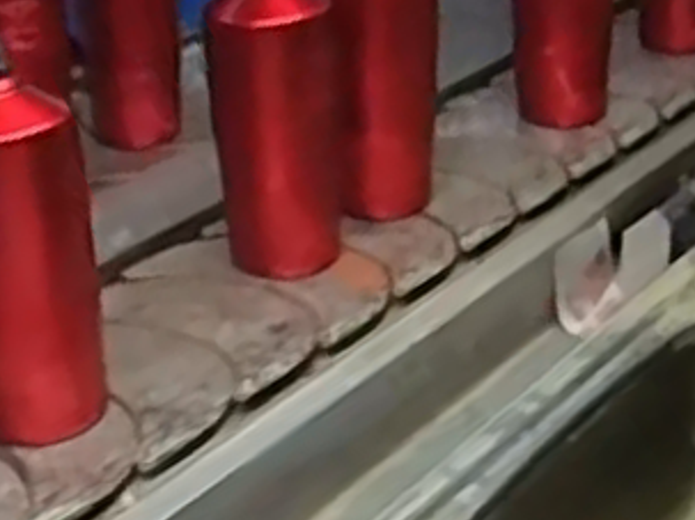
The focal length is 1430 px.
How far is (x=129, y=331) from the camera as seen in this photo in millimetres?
881

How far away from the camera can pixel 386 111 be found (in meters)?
1.025

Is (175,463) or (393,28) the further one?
(393,28)

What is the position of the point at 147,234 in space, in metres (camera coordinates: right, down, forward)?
(-0.140, -0.018, 1.004)

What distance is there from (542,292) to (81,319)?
0.346m

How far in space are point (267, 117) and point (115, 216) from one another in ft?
0.516

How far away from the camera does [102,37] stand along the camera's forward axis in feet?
3.772

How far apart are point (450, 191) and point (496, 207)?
5.0cm

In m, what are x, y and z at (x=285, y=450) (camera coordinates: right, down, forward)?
(-0.034, 0.104, 0.779)

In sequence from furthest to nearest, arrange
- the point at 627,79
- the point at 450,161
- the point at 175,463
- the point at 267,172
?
the point at 627,79
the point at 450,161
the point at 267,172
the point at 175,463

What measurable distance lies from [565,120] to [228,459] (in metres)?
0.539

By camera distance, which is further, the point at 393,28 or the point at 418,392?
the point at 393,28

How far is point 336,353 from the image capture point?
2.842 ft

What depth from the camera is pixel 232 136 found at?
936 mm

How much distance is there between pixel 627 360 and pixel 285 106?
0.894ft

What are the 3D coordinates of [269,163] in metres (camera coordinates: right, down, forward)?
(-0.051, -0.063, 0.937)

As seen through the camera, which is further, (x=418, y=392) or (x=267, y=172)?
(x=267, y=172)

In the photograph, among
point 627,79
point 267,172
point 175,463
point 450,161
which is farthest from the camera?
point 627,79

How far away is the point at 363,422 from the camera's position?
0.806 meters

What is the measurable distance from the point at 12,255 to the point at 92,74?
17.77 inches

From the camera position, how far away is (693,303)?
0.958 meters

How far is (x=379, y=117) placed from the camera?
1024 mm

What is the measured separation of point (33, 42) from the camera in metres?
1.064
